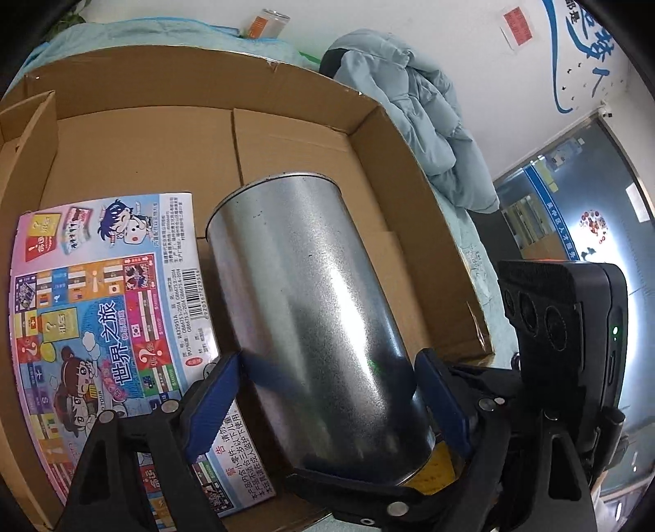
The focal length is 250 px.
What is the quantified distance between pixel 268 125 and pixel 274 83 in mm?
52

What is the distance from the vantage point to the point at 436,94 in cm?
35.4

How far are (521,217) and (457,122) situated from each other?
218.9cm

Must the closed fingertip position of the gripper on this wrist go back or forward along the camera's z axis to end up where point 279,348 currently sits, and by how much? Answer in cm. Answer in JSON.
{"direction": "back", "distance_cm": 2.5}

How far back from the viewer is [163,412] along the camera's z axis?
0.065 m

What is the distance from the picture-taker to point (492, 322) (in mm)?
438

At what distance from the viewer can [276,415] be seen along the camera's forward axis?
107 mm

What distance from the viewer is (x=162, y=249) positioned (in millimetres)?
117

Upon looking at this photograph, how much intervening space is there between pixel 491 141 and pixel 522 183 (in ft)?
2.847

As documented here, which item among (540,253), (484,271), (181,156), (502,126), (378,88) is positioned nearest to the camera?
(181,156)

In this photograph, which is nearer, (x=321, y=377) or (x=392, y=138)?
(x=321, y=377)

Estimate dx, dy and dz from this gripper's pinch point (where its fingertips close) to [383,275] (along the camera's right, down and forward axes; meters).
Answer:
(0.061, -0.044, 0.138)

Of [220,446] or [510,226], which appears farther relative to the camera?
[510,226]

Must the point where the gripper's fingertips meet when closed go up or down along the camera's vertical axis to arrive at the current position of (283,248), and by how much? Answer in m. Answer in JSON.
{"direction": "up", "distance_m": 0.050}

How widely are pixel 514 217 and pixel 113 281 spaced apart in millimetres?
2726

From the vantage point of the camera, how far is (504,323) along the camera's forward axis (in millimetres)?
491

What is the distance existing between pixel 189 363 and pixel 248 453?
5.7 cm

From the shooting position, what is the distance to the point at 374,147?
30.4 centimetres

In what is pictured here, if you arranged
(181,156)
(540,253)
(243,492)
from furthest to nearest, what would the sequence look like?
(540,253)
(181,156)
(243,492)

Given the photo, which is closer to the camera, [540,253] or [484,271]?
[484,271]

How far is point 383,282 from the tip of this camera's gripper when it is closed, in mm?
151

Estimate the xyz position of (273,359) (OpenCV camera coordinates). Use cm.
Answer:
(-2.4, 3.3, 10.6)

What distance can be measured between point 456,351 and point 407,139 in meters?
0.363

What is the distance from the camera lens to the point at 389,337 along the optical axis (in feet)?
0.376

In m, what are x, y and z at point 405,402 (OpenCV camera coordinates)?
(0.036, 0.055, 0.105)

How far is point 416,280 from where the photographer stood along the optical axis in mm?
289

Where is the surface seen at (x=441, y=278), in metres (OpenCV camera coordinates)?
(0.128, -0.007, 0.264)
